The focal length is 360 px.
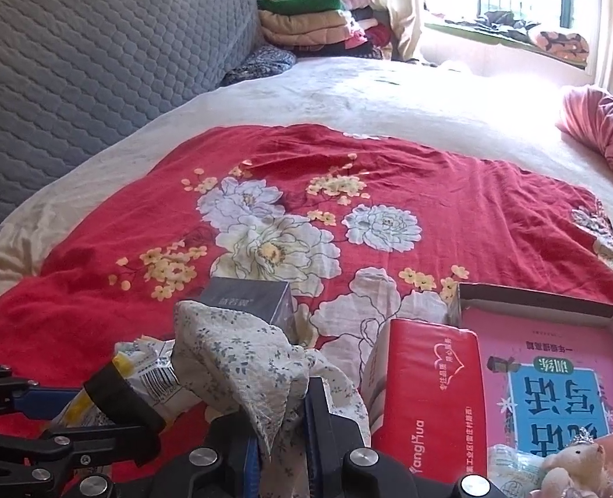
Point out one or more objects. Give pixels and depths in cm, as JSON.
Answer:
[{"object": "packet", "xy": [155, 379], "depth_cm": 15.0}, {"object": "red tissue pack", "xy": [428, 396], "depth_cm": 18.5}, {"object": "small teddy bear", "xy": [568, 484], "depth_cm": 14.3}, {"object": "open shallow box", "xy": [539, 303], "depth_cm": 32.4}]

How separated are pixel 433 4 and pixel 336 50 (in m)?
1.735

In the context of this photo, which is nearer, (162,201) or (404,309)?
(404,309)

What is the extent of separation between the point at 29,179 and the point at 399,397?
796mm

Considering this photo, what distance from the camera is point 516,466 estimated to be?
18.8cm

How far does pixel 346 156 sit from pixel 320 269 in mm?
283

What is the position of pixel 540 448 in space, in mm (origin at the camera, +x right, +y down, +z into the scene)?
(198, 155, 217)

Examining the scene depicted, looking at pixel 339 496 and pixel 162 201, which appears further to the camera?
pixel 162 201

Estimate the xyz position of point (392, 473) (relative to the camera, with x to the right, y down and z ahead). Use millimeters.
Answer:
(19, 48, 65)

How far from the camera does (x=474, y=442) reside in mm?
162

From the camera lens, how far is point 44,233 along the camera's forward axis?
482 millimetres

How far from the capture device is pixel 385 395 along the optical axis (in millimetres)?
188

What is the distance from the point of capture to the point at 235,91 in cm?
110.8

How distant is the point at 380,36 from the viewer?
200.9 cm

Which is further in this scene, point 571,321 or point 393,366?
point 571,321

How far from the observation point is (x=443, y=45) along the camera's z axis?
2320 millimetres

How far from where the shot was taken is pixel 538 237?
43.1 cm

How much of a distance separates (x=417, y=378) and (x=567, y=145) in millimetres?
986
